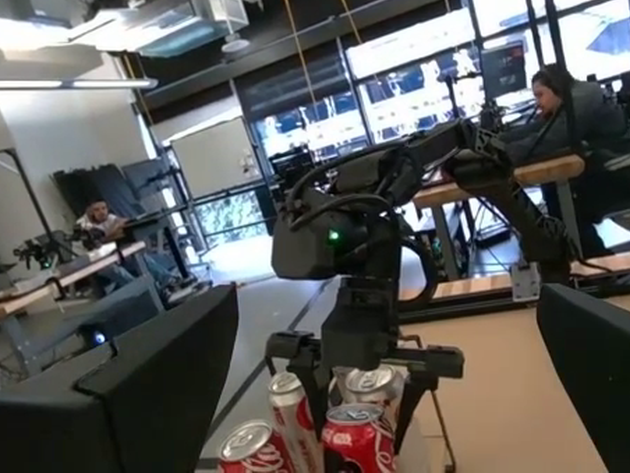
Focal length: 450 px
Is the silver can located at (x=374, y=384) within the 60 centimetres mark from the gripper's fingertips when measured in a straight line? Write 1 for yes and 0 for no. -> 1
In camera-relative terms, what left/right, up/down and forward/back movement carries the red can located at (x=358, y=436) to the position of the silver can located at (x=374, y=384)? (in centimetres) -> Right: 1.6 centimetres, up: 3.3 centimetres and forward: 3.7 centimetres
